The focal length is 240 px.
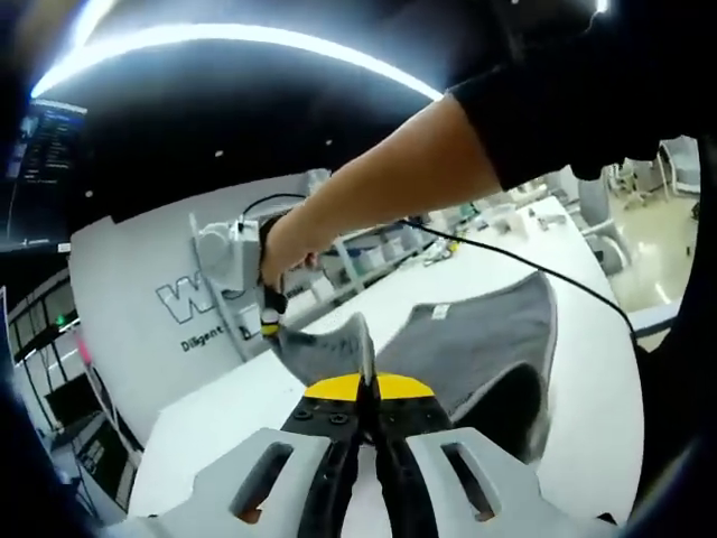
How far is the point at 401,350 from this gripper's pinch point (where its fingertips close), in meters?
0.34

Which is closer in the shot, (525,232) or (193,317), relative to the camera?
(525,232)

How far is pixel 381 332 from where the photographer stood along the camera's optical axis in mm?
601

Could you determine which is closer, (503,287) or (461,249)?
(503,287)

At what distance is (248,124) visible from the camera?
2001 mm

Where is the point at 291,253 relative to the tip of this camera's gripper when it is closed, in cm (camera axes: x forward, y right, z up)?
(13.1, -7.5, 6.6)

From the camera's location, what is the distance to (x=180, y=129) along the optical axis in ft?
4.78

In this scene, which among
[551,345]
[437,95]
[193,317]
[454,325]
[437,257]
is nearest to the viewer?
[551,345]

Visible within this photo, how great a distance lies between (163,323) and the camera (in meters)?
1.78

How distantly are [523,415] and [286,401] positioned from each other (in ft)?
1.41

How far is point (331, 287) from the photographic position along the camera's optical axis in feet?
9.51

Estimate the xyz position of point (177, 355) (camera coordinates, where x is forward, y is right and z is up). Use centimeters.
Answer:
(178.8, -192.4, -91.9)

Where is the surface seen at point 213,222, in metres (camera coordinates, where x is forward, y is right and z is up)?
(2.490, -1.844, 0.558)

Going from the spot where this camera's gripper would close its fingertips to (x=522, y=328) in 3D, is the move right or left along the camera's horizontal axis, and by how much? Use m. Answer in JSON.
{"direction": "right", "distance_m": 0.239}

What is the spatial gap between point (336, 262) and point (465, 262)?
2.71 m

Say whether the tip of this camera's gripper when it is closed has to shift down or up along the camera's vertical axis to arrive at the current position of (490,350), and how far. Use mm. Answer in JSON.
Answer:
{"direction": "down", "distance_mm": 67}

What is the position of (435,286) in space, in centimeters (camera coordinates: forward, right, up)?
(77.4, 24.6, -6.3)

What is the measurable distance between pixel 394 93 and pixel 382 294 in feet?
10.03

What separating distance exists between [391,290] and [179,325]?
7.513ft

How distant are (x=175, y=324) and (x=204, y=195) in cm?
164.4

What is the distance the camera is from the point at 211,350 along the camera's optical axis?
2.07 meters

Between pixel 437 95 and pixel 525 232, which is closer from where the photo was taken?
pixel 525 232

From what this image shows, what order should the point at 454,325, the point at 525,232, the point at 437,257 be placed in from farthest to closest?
the point at 437,257 > the point at 525,232 > the point at 454,325

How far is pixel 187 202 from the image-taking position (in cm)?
229.7

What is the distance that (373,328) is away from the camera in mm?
654

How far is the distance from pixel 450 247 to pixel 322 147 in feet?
9.48

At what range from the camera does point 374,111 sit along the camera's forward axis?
9.617 ft
